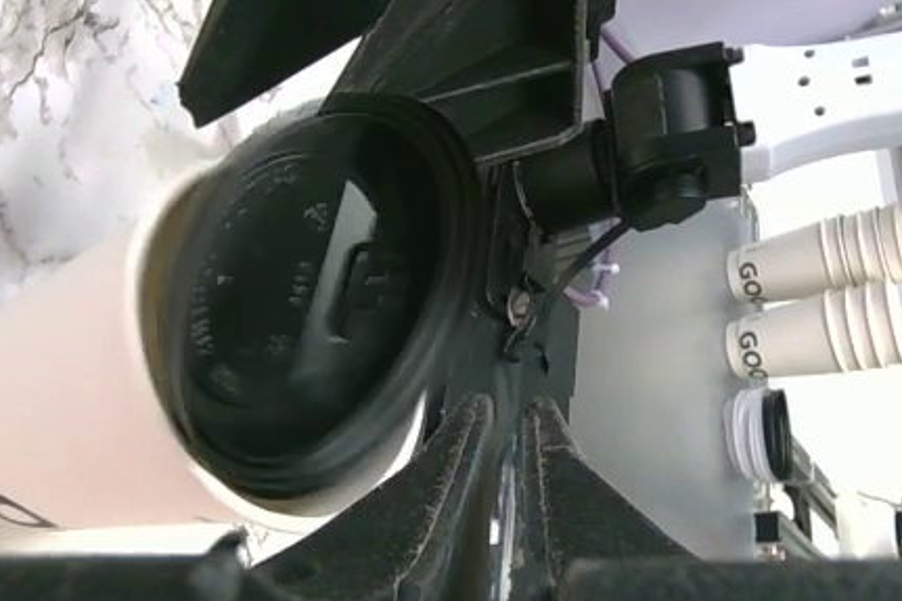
Next, the distance between the black lid @ (x=329, y=260) and the cup @ (x=44, y=426). (Unit: mm) Answer in a sentence. -> I'd say 70 mm.
Can I get the width of the black lid @ (x=329, y=260), in mm? Answer in a sentence. -> I'd estimate 64 mm.
How long would the black lid @ (x=329, y=260) be if I held it up to a ruler, in mm? Answer in a sentence. -> I'd say 92 mm.
